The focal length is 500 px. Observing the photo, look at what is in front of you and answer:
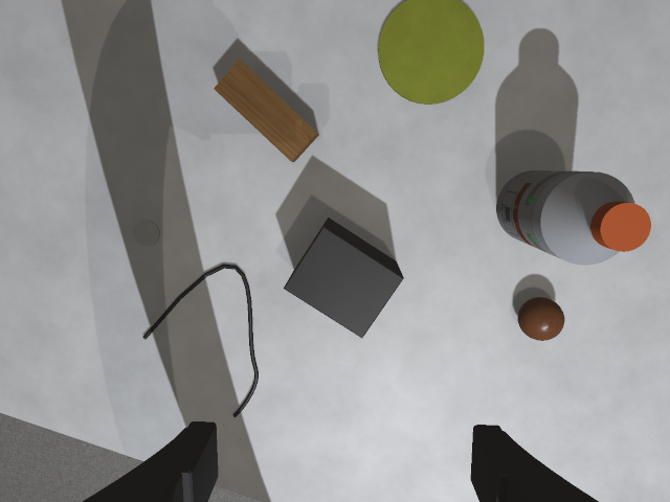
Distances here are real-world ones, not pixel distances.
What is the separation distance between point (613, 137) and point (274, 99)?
304 millimetres

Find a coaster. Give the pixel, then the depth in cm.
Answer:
(430, 49), 43.5 cm

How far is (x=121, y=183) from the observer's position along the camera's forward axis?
1.540 ft

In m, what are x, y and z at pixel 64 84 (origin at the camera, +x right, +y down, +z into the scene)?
(-0.249, -0.154, 0.456)

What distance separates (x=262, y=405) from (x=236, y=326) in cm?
8.6

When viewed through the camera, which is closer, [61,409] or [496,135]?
[496,135]

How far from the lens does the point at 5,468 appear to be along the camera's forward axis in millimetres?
1537

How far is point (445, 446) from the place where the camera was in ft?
1.646

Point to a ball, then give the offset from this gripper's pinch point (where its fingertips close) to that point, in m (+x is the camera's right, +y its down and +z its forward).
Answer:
[540,318], offset (0.179, 0.004, 0.301)

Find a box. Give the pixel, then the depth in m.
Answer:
(344, 278), 0.401 m

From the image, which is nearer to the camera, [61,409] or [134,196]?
[134,196]

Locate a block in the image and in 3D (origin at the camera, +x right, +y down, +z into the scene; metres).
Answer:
[266,111], at (-0.059, -0.121, 0.427)

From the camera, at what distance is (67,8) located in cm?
44.5

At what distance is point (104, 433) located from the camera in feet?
1.686

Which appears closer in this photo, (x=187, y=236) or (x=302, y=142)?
(x=302, y=142)

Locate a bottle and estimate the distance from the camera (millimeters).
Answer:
(573, 214), 329 millimeters

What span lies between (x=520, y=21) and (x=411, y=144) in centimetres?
14.0

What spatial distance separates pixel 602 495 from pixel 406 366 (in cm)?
24.2

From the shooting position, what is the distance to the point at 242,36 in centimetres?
44.3

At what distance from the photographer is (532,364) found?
484 mm

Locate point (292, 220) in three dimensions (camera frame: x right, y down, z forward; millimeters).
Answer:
(-40, -29, 469)

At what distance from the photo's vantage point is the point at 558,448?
497 millimetres
